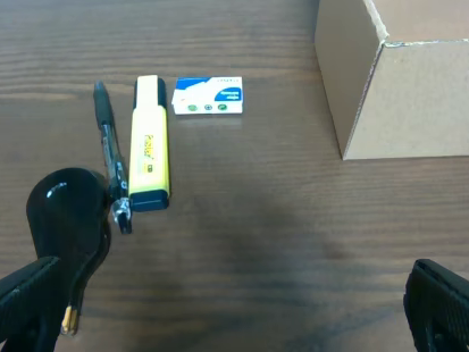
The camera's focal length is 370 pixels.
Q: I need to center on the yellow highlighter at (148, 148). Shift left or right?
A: My answer: left.
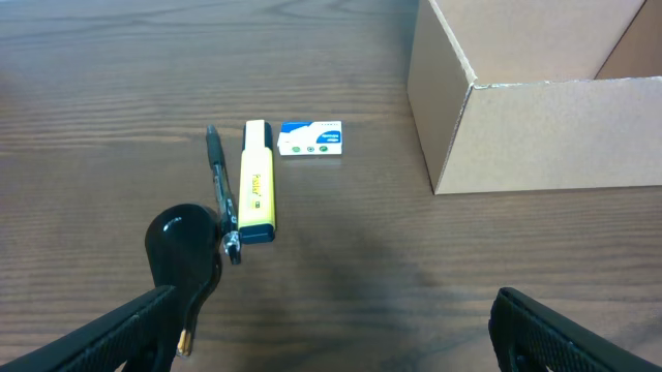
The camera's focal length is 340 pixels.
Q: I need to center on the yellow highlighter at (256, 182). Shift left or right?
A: My answer: left.
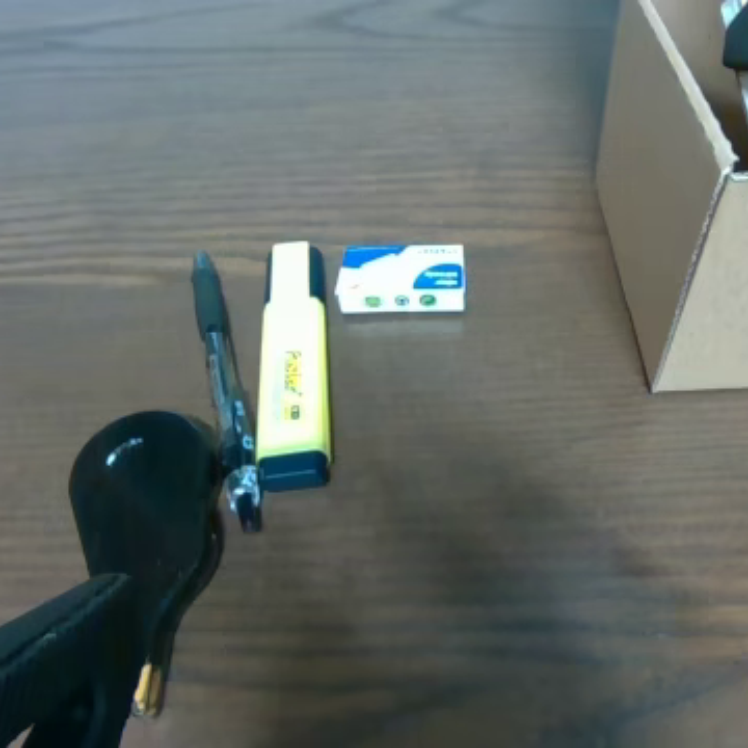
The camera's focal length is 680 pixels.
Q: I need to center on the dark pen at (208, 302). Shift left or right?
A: My answer: left.
